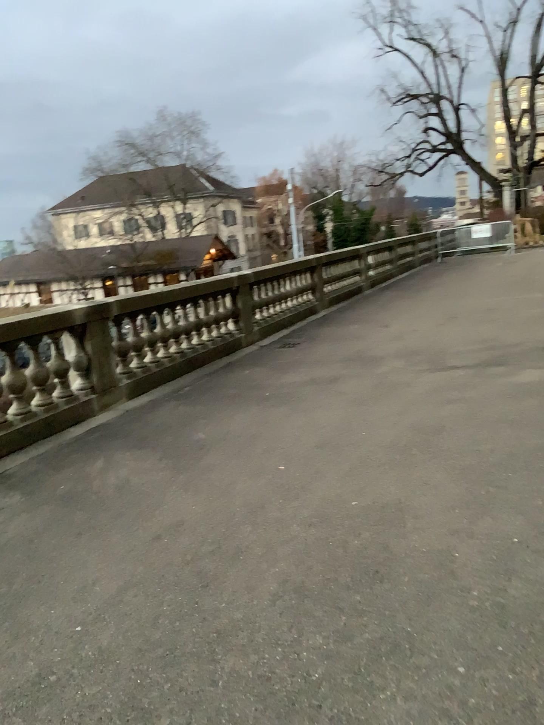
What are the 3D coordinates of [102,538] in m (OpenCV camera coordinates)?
(-0.90, 0.98, 3.18)

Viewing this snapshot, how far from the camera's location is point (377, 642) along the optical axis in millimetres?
2115

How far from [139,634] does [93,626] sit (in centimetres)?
22

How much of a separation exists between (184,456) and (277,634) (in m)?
2.24

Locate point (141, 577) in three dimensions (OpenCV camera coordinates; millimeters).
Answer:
(-589, 1019, 2734)

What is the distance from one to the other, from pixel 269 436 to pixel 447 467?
1.47 metres

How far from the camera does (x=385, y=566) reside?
2.58 m

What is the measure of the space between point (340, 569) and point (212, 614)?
583 millimetres

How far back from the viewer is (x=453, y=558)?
2.58m

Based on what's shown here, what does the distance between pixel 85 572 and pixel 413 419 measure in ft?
8.62

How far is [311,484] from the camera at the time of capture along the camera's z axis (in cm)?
352

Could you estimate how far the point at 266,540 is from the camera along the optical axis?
293cm

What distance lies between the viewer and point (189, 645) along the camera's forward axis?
7.29 ft

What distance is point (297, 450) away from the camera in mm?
4133

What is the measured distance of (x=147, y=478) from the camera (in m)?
3.99

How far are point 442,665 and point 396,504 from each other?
46.5 inches

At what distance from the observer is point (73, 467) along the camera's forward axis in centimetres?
448

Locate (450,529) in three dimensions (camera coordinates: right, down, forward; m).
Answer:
(0.84, 0.82, 2.80)
